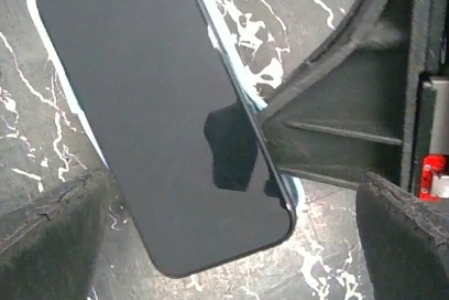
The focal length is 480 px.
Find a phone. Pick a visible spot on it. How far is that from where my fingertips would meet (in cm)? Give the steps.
Where the fingertips would meet: at (230, 182), depth ≈ 14.9 cm
Phone: at (134, 33), depth ≈ 19.7 cm
Ahead = object depth − fingertip depth = 19.7 − 14.9 = 4.8 cm
Right of the fingertips ≈ -4.0 cm
Down from the fingertips ≈ -5.6 cm
Distance = √(ahead² + right² + down²) = √(4.8² + (-4.0)² + (-5.6)²) = 8.4 cm
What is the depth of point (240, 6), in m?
0.336
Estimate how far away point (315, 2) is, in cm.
34.9
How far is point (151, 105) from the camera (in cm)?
20.3
